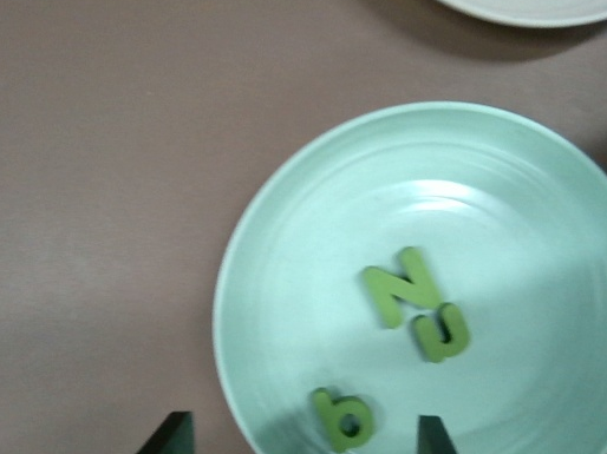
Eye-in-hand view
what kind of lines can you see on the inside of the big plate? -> faint circular rings
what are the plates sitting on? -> a plain brown surface
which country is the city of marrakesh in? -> marrakesh is in morocco.
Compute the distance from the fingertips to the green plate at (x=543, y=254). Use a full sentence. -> The straight-line distance between the gripper tips and the green plate at (x=543, y=254) is 5.6in.
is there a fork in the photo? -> no, there isn't
